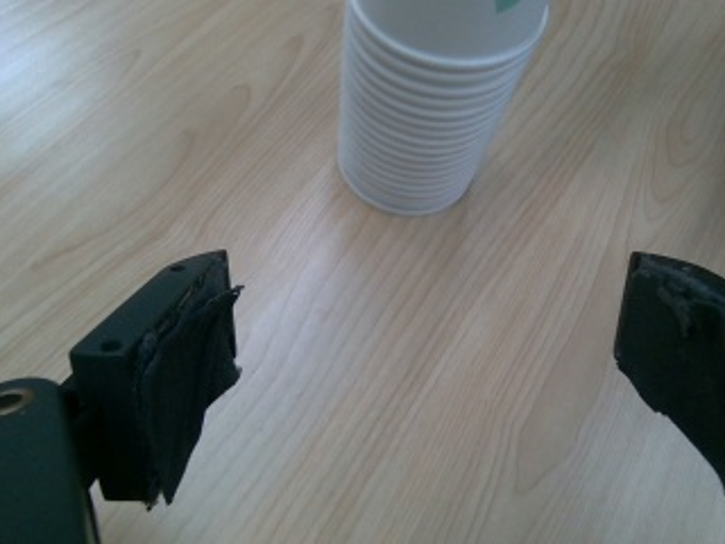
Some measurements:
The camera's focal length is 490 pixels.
which is nearer, the spot at pixel column 266, row 116 or the spot at pixel column 381, row 284
1. the spot at pixel column 381, row 284
2. the spot at pixel column 266, row 116
=> 1.
Which is closer to where the photo was taken from, the spot at pixel column 578, row 73 or the spot at pixel column 94, row 121?
1. the spot at pixel column 94, row 121
2. the spot at pixel column 578, row 73
=> 1.
Need to know the nearer one: the spot at pixel column 411, row 202 or the spot at pixel column 596, row 69.
1. the spot at pixel column 596, row 69
2. the spot at pixel column 411, row 202
=> 2.
Tell me how far it is between the spot at pixel column 381, row 284 and the spot at pixel column 578, row 73.
1. 37.6 cm
2. 19.1 cm
3. 13.6 cm
4. 26.8 cm
=> 2.
What is the true 3D distance from the spot at pixel column 596, row 69 to the spot at pixel column 266, row 116?
1. 66.5 cm
2. 20.5 cm
3. 36.9 cm
=> 2.
Roughly how far is the spot at pixel column 297, row 218 from the spot at pixel column 411, row 202 in the actual scene?
1. 5.5 cm
2. 9.6 cm
3. 16.6 cm
4. 3.2 cm
=> 1.
Depth of the spot at pixel column 297, row 218 from the viewer?
1. 14.0 cm
2. 41.2 cm
3. 24.0 cm
4. 70.8 cm
=> 3.
